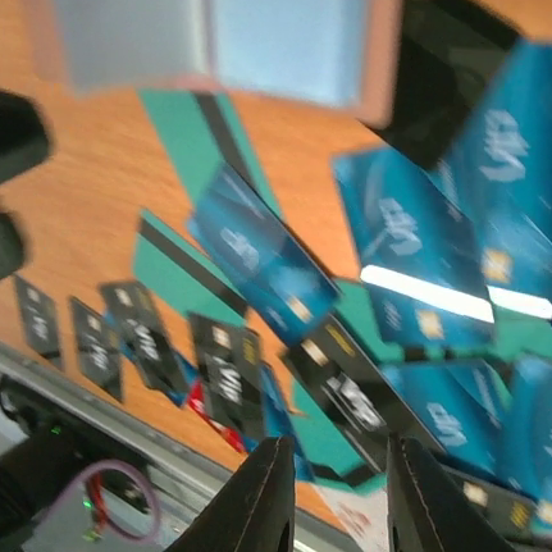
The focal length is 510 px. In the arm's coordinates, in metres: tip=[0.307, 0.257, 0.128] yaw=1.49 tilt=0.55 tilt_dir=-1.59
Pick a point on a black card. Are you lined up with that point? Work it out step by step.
Black card: at (37, 308)
Where the gripper would land: (506, 252)
Error right in the image ≈ -0.362 m
Error up in the image ≈ -0.133 m
Image right, in the arm's axes = (cos(yaw), sin(yaw)) = (cos(1.49), sin(1.49)) = (0.081, 0.997)
Image up, in the arm's axes = (-sin(yaw), cos(yaw)) = (-0.997, 0.081)
Move = error right × image right + error up × image up = -0.362 × (0.081, 0.997) + (-0.133) × (-0.997, 0.081) = (0.103, -0.372) m
New position = tip + move = (0.307, 0.257) + (0.103, -0.372) = (0.410, -0.115) m
Distance to move = √(0.103² + (-0.372)²) = 0.386 m
Lined up (within 0.02 m)? 0.386 ≥ 0.02, so no
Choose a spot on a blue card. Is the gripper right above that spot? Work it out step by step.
Blue card: at (240, 231)
Where the gripper would land: (506, 252)
Error right in the image ≈ -0.128 m
Error up in the image ≈ -0.017 m (as if seen from straight overhead; perspective puts the point's pixel above the landing spot)
Image right, in the arm's axes = (cos(yaw), sin(yaw)) = (cos(1.49), sin(1.49)) = (0.081, 0.997)
Image up, in the arm's axes = (-sin(yaw), cos(yaw)) = (-0.997, 0.081)
Move = error right × image right + error up × image up = -0.128 × (0.081, 0.997) + (-0.017) × (-0.997, 0.081) = (0.007, -0.129) m
New position = tip + move = (0.307, 0.257) + (0.007, -0.129) = (0.314, 0.128) m
Distance to move = √(0.007² + (-0.129)²) = 0.129 m
Lined up (within 0.02 m)? 0.129 ≥ 0.02, so no
